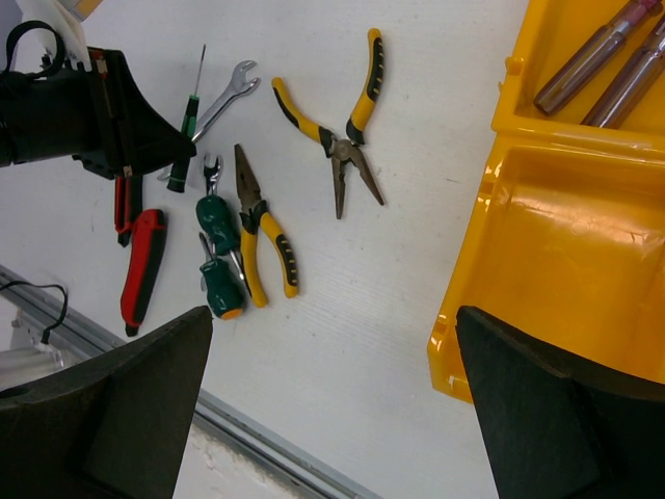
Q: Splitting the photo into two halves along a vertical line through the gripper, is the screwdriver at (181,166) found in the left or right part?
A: left
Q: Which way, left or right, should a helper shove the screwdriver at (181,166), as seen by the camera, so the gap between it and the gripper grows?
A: left
